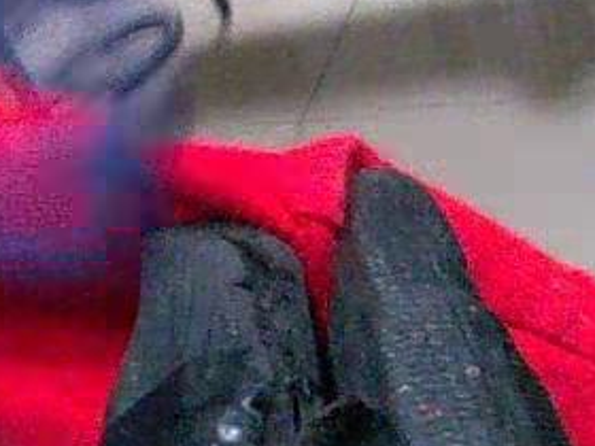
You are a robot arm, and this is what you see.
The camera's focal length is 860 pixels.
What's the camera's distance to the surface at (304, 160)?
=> ~3.5 in.
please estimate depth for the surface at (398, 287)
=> ~2.8 in.
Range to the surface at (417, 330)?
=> ~2.7 in.
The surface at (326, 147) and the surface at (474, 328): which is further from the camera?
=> The surface at (326, 147).
